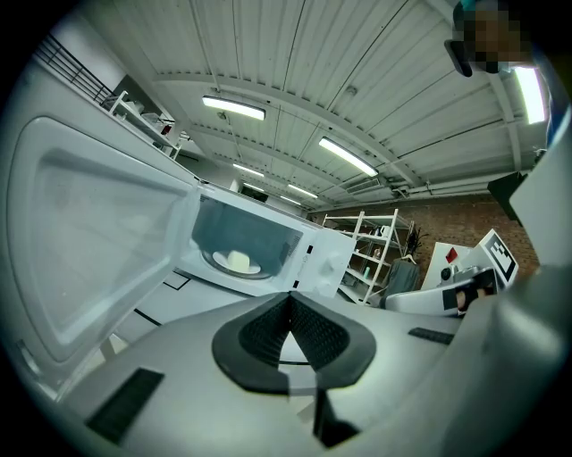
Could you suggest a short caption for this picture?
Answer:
A gripper facing an open microwave
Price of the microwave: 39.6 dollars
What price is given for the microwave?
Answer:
39.6 dollars
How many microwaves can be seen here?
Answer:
There is one microwave.
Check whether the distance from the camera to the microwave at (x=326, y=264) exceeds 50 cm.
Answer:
Nope
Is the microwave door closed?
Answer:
No, it's open.
